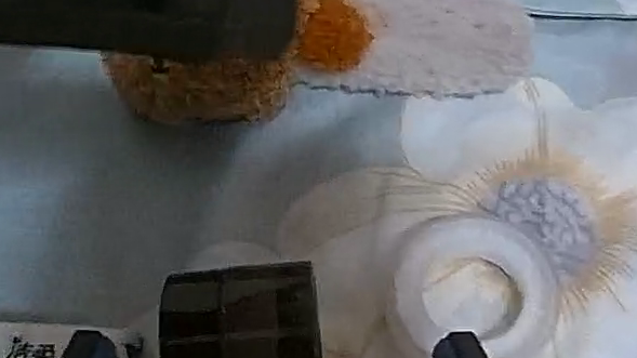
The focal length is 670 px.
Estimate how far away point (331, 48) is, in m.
0.18
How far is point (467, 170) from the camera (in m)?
0.17
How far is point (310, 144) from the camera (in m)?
0.19
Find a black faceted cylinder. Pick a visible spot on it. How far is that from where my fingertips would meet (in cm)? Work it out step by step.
Where the fingertips would meet: at (275, 357), depth: about 12.9 cm
Black faceted cylinder: at (241, 346), depth: about 12.6 cm
Forward = object depth - fingertip depth = 12.6 - 12.9 = -0.3 cm
Right of the fingertips: about -0.7 cm
Down from the fingertips: about -0.3 cm
Straight-line distance = sqrt(forward^2 + right^2 + down^2) = sqrt((-0.3)^2 + (-0.7)^2 + (-0.3)^2) = 0.8 cm
